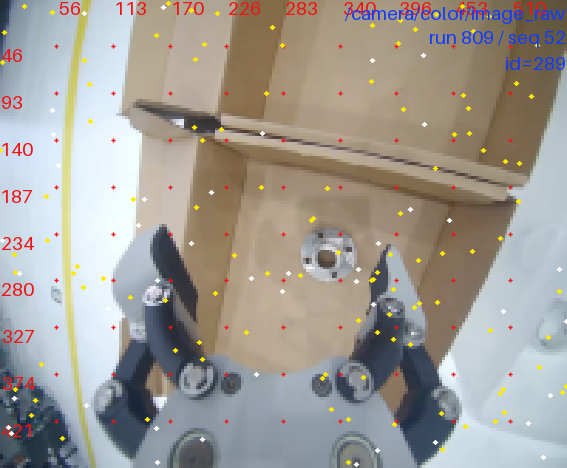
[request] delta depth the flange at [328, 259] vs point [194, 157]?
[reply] roughly 0.029 metres
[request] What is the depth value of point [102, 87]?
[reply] roughly 1.114 metres
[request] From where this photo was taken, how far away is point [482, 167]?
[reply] roughly 0.119 metres
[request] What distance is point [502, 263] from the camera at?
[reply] roughly 0.174 metres
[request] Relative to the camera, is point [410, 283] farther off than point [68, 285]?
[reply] nope
